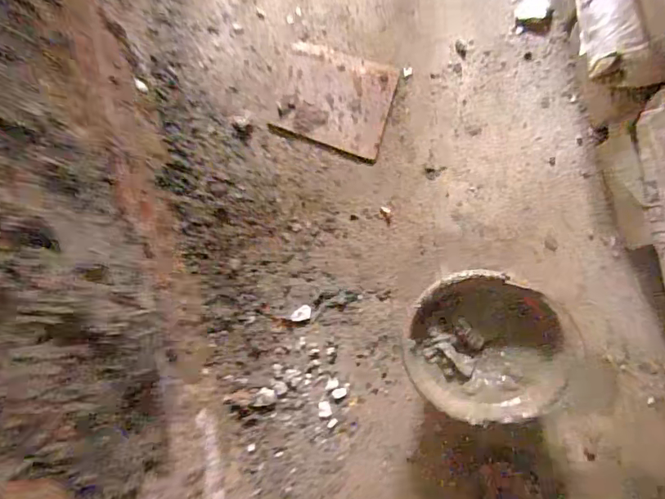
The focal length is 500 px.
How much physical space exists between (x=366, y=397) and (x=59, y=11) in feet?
2.605

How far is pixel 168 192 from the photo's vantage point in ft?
3.208

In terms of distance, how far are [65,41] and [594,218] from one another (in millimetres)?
913

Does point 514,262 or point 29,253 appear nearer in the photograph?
point 29,253

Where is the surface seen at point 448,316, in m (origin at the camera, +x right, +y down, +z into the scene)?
(0.184, 0.106, 0.767)

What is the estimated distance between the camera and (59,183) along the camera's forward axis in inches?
26.67

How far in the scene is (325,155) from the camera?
3.198ft

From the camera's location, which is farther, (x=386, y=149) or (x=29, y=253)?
(x=386, y=149)

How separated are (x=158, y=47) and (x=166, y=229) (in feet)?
1.264

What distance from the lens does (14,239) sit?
0.544 metres

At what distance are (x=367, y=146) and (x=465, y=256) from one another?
0.282 metres

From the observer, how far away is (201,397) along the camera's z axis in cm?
87.0

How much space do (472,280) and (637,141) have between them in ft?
1.139

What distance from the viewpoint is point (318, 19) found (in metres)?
0.995

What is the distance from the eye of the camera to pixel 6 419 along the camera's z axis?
503 mm

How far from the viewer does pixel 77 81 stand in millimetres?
772

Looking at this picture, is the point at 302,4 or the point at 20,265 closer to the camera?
the point at 20,265

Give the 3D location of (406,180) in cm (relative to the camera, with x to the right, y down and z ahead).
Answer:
(14.4, -13.2, 93.8)

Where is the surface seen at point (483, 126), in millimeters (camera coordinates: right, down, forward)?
(289, -236, 928)

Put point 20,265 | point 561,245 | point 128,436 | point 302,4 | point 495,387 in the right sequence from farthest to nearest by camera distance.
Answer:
point 302,4 → point 561,245 → point 495,387 → point 128,436 → point 20,265

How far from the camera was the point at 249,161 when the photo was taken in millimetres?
991

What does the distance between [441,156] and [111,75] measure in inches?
24.61

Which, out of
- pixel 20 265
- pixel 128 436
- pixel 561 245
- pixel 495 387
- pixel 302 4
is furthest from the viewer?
pixel 302 4
